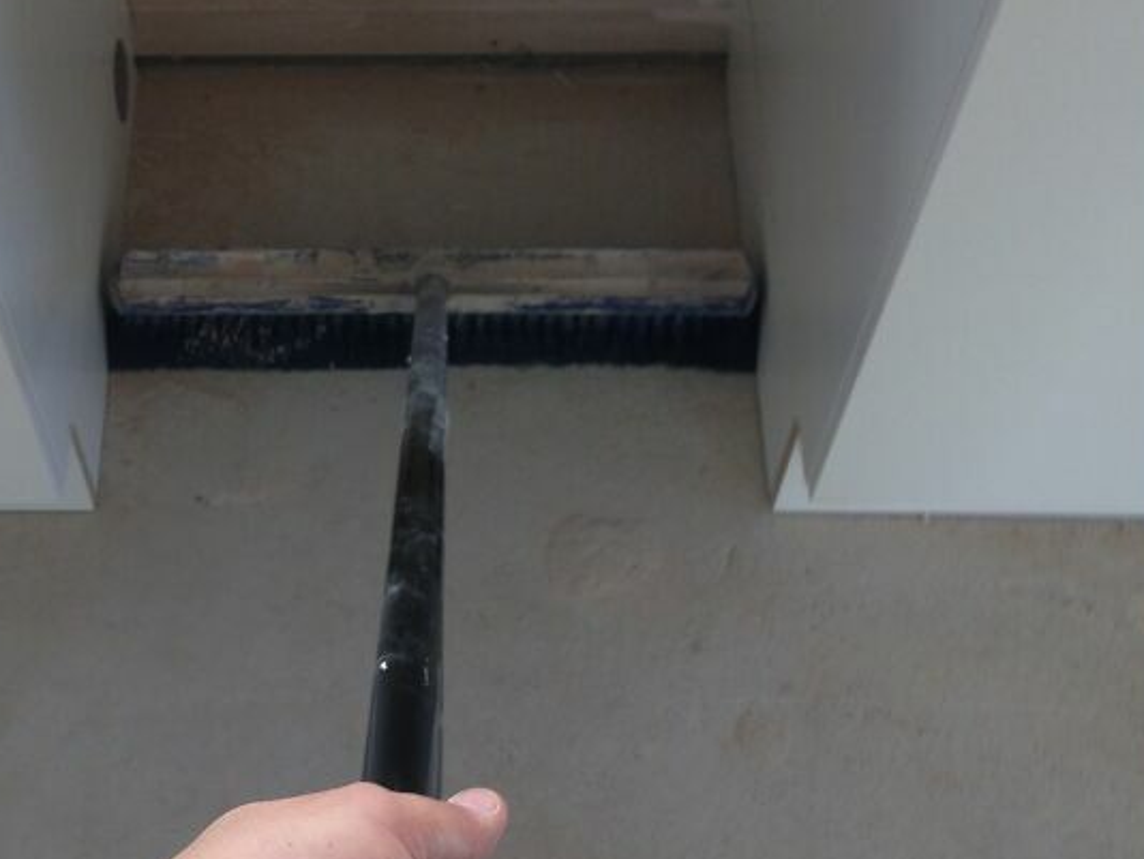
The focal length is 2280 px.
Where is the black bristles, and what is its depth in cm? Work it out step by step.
Position in the image: (397, 330)
Edges: (108, 343), (750, 337)
Size in the image = √((750 - 108)² + (343 - 337)²) = 642 px
Physical size ≈ 64.0 cm
Distance = focal length × physical size / size in the image = 2280 × 64.0 / 642 = 227.3 cm
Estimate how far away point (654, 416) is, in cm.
225.7
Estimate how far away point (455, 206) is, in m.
2.397
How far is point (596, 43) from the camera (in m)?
2.486
